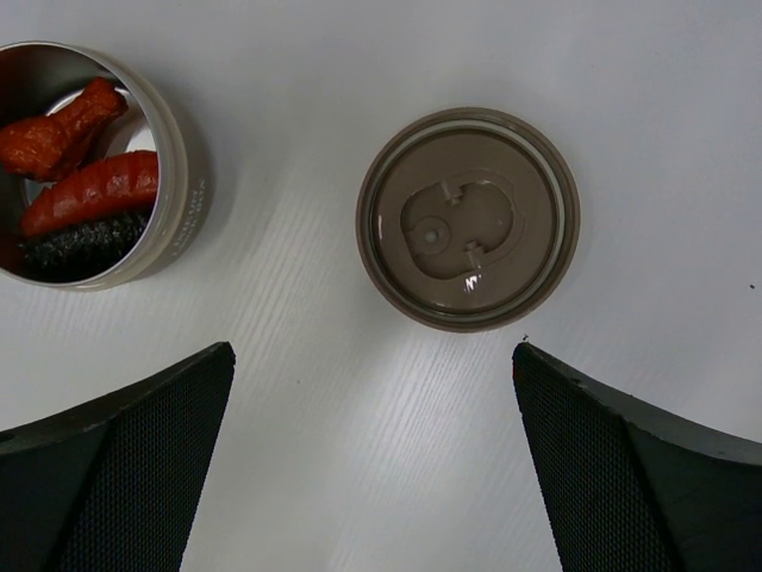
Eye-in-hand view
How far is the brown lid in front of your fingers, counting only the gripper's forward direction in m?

0.120 m.

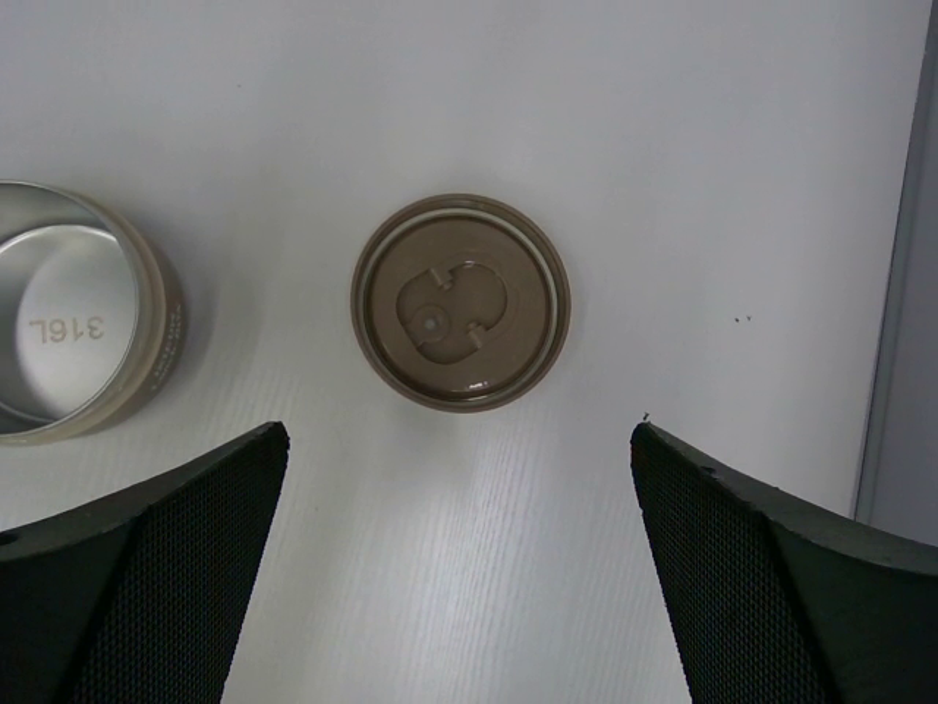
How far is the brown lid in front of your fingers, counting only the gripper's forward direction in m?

0.145 m.

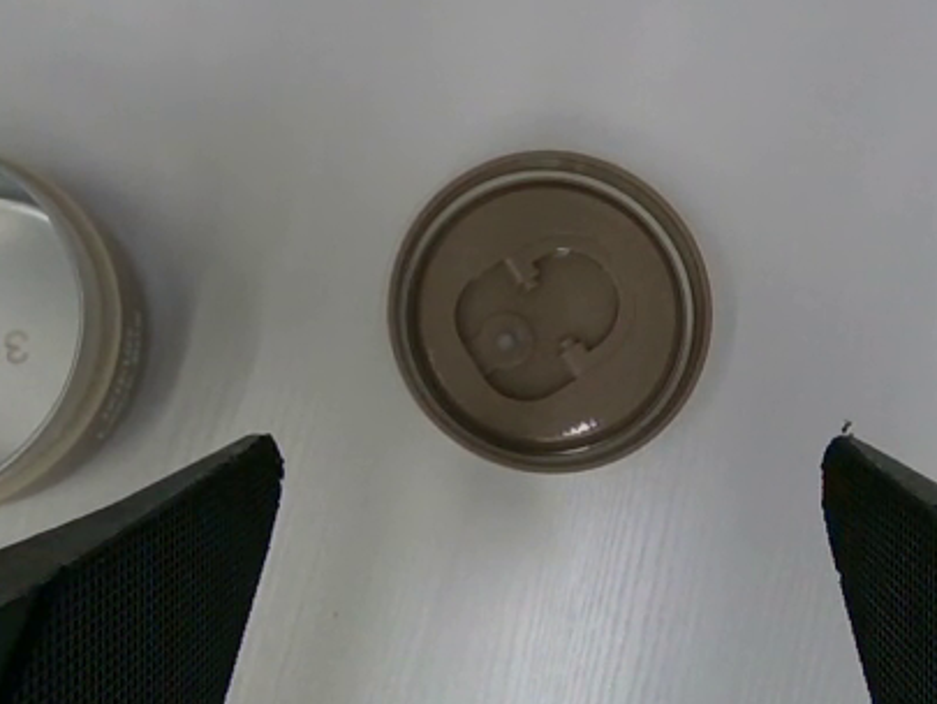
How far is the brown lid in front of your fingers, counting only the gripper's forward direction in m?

0.139 m.

